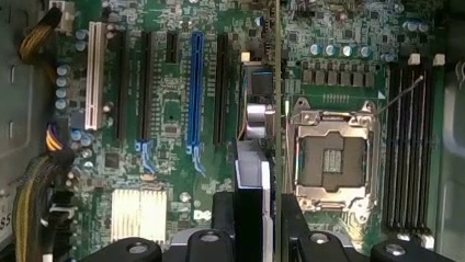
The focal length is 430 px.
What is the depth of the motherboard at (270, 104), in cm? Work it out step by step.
Actual size ≈ 31.7 cm
Endpoints: (53, 112), (438, 99)
Apparent size = √((438 - 53)² + (112 - 99)²) = 385 px
Depth = focal length × actual size / apparent size = 430 × 31.7 / 385 = 35.4 cm
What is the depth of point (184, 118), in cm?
35.6
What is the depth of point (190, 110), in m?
0.355
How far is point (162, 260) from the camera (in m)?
0.110
